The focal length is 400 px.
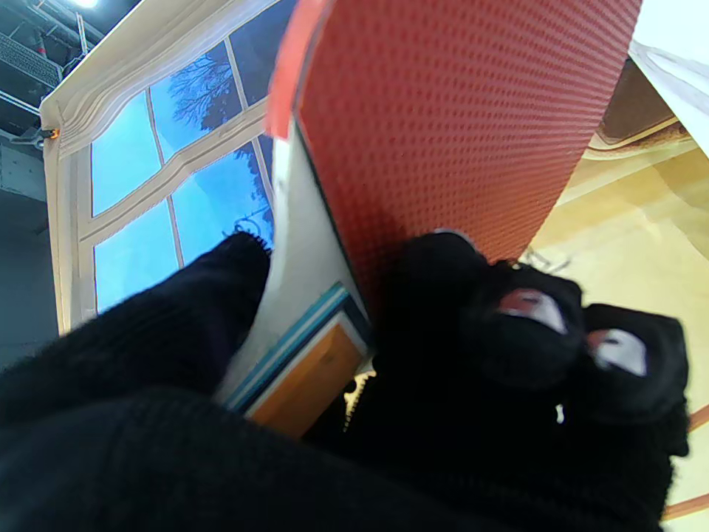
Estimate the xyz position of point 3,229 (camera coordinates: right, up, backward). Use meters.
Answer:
(-2.211, 0.230, -2.545)

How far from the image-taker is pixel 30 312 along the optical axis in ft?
8.262

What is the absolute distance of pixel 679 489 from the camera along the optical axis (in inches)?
14.72

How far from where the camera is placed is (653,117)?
1.478ft

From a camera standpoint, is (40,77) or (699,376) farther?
(40,77)

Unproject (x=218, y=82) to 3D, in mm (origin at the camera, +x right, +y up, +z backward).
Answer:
(-260, 351, -777)

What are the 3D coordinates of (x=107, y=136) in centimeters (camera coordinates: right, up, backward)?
(-53.9, 28.3, -88.6)

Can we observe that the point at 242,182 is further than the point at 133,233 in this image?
No

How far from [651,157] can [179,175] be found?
28.43 inches

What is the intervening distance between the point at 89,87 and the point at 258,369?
1188 mm

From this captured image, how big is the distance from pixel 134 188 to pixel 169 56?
1.015 feet

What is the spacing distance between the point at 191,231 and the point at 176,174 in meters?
0.136

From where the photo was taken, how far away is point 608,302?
43.1cm

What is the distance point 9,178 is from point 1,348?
0.991 metres

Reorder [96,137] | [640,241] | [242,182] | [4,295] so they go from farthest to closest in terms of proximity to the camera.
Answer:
[4,295] → [96,137] → [242,182] → [640,241]

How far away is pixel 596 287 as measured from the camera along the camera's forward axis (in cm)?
43.9

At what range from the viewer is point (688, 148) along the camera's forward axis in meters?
0.432

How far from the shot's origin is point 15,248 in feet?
8.612

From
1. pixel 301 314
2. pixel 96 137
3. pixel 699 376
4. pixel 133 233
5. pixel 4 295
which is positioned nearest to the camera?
pixel 301 314

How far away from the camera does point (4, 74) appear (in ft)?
7.912

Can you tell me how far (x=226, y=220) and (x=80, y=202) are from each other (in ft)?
1.371

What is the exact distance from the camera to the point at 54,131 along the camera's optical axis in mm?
988
